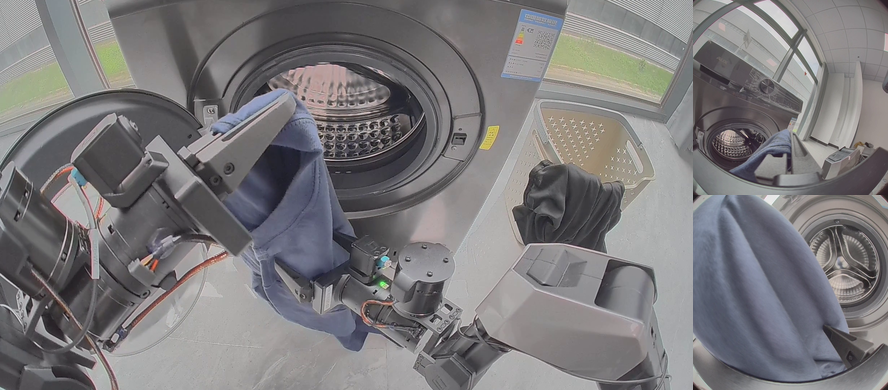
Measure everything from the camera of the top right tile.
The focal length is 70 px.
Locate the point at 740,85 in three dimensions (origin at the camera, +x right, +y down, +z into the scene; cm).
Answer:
(-16.2, -4.0, 17.8)

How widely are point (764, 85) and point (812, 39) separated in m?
2.105

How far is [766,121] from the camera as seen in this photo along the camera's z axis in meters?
0.286

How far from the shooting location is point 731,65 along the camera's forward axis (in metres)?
0.150

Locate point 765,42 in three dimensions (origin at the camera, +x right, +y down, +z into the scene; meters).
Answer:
(-0.416, -0.943, 0.867)

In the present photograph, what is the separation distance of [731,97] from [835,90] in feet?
8.726

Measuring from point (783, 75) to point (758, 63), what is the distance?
469 millimetres

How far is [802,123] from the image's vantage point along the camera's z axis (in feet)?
5.979

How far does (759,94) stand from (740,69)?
0.366 ft

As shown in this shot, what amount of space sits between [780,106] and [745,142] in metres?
0.517

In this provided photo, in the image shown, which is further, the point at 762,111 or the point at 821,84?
the point at 821,84

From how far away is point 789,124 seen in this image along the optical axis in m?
0.393

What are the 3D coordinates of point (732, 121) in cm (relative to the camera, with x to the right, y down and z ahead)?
(-21.4, 9.1, 18.4)

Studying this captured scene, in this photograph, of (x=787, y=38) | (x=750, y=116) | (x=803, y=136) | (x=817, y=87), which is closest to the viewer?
(x=750, y=116)

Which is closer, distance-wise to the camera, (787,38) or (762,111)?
(762,111)

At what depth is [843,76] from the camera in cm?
210.7

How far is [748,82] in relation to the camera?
0.198 m

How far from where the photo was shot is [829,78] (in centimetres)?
236.1

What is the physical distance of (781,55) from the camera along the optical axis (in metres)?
1.152

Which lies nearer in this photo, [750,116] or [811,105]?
[750,116]

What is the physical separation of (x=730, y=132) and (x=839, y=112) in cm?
273.2

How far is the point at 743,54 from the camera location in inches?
27.32

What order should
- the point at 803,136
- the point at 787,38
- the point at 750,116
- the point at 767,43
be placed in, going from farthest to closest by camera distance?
the point at 803,136
the point at 787,38
the point at 767,43
the point at 750,116
